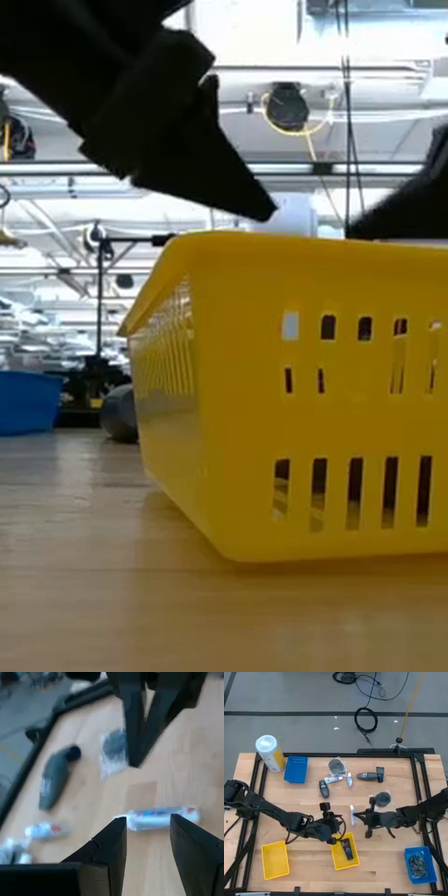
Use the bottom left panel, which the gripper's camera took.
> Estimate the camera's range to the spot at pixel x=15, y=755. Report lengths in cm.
about 304.9 centimeters
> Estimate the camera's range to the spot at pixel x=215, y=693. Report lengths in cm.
about 32.0 centimeters
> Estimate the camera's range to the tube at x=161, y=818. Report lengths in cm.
about 23.1 centimeters
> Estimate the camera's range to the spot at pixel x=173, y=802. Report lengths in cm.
about 25.7 centimeters
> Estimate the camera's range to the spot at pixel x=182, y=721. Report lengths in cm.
about 32.9 centimeters
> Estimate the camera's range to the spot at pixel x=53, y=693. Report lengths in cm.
about 374.0 centimeters
